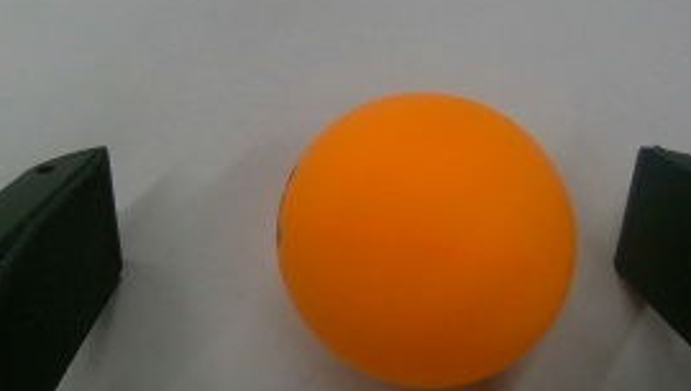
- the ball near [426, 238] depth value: 2.6 in.
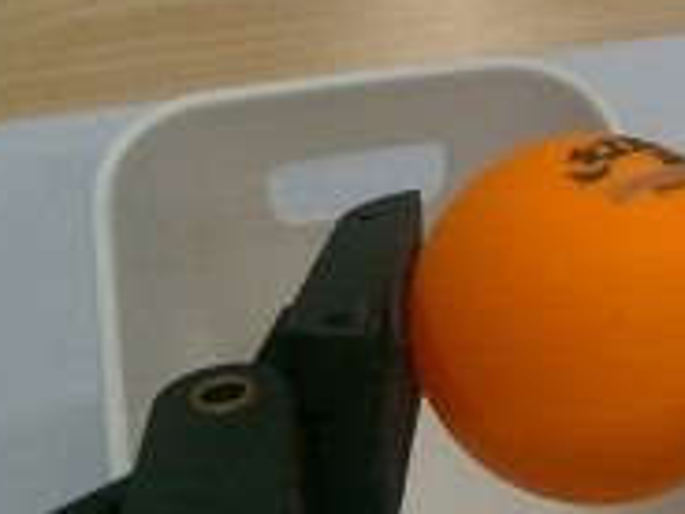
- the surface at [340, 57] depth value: 12.9 in.
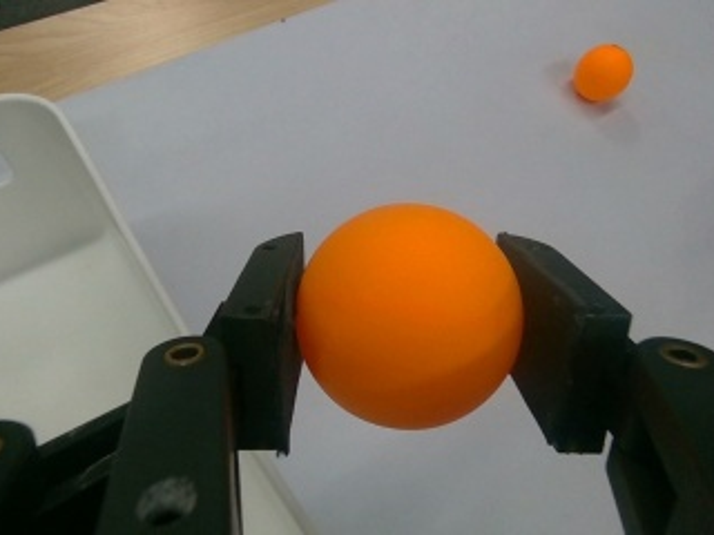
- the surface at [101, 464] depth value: 2.6 in.
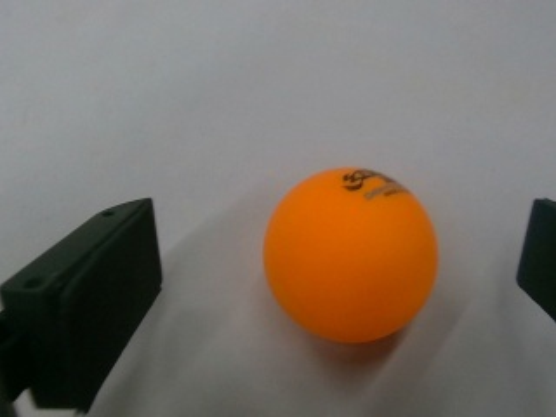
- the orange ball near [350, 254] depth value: 2.9 in.
